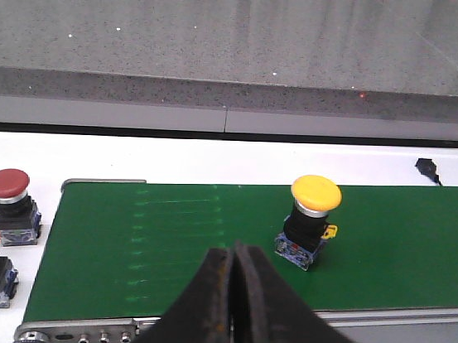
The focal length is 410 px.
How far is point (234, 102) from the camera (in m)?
0.556
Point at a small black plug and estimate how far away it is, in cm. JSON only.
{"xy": [426, 166], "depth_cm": 58.3}
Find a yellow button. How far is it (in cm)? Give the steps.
Pixel: (315, 192)
Opposite edges: (291, 193), (340, 193)
Span in pixels = 340 - 291 = 49 px
Physical span ≈ 3.7 cm
Depth = focal length · physical span / span in pixels = 410 · 3.7 / 49 = 31.0 cm
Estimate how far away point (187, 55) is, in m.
0.582
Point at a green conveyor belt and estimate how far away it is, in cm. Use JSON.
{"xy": [129, 243], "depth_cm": 34.3}
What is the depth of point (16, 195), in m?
0.375
